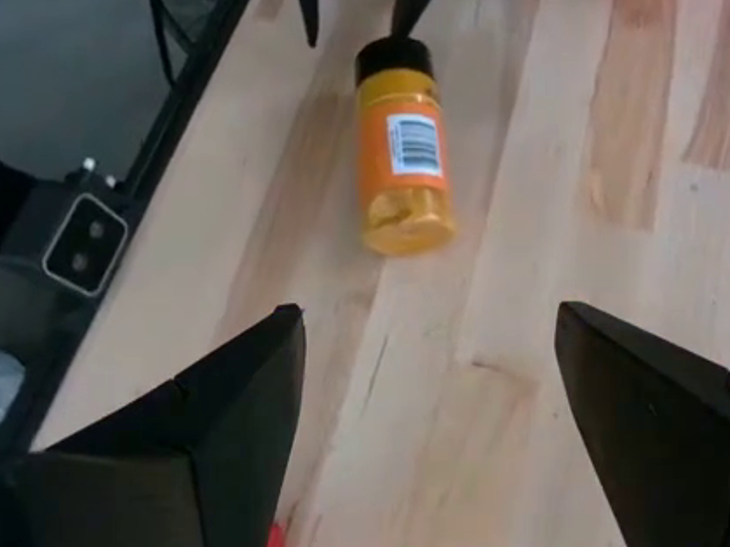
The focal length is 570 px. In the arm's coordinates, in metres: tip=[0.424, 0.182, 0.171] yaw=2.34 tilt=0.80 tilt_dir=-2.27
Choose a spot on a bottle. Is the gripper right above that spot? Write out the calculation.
Bottle: at (403, 145)
Going straight down, the gripper lands at: (454, 436)
Offset right in the picture ≈ -0.018 m
Offset up in the picture ≈ 0.129 m
Picture right, in the arm's axes = (cos(yaw), sin(yaw)) = (cos(2.34), sin(2.34)) = (-0.696, 0.718)
Picture up, in the arm's axes = (-sin(yaw), cos(yaw)) = (-0.718, -0.696)
Move = offset right · picture right + offset up · picture up = -0.018 · (-0.696, 0.718) + 0.129 · (-0.718, -0.696) = (-0.080, -0.103) m
Target = tip + move = (0.424, 0.182) + (-0.080, -0.103) = (0.344, 0.079) m
Distance to move = √((-0.080)² + (-0.103)²) = 0.130 m
Lined up (within 0.02 m)? 0.130 ≥ 0.02, so no
